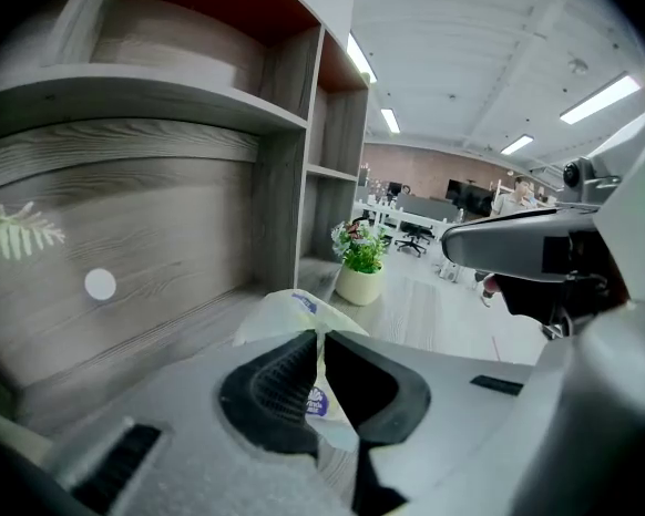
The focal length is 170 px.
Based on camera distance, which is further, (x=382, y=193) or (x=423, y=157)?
(x=423, y=157)

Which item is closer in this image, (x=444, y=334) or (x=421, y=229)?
(x=444, y=334)

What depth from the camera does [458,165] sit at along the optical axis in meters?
3.312

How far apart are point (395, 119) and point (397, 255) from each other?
298.0 centimetres

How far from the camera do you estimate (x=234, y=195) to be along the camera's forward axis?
29.0 centimetres

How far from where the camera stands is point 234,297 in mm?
341

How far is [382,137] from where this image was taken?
3865mm

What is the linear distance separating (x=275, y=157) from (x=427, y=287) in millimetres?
543

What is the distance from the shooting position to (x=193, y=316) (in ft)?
0.884

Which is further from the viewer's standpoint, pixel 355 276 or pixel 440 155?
pixel 440 155

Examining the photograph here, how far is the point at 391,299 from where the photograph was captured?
1.349ft

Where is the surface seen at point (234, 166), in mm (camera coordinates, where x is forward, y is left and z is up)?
(264, 164, 169)

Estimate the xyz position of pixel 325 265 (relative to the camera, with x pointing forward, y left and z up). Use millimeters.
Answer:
(534, -9, -23)

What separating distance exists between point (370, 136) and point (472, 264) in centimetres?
535.6

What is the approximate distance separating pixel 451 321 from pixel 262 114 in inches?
82.36

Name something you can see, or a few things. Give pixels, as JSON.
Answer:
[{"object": "pack", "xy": [284, 306]}]

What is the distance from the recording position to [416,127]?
313.3cm

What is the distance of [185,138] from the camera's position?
0.549 ft
